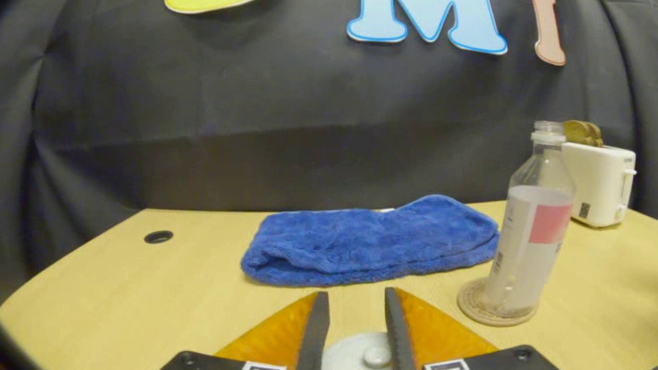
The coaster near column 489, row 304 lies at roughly 216 mm from the camera.
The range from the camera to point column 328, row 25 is 450 mm.
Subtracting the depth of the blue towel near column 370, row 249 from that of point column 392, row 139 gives 176 mm.
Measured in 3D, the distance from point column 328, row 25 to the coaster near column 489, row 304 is 572 mm.
